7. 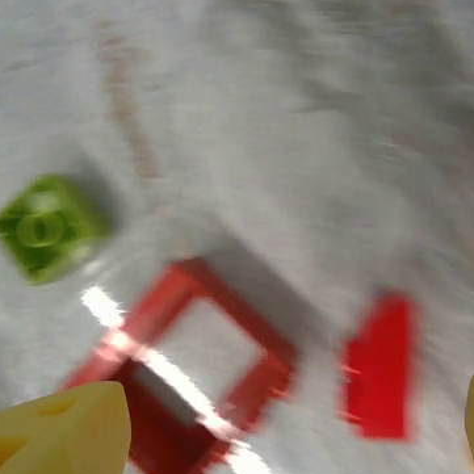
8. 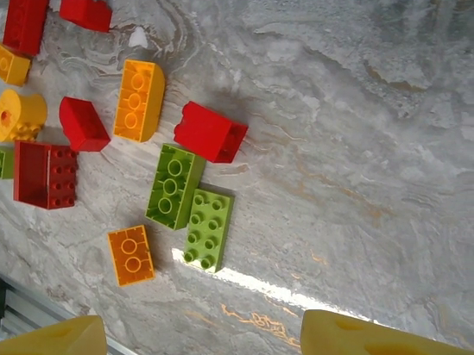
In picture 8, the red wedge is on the left.
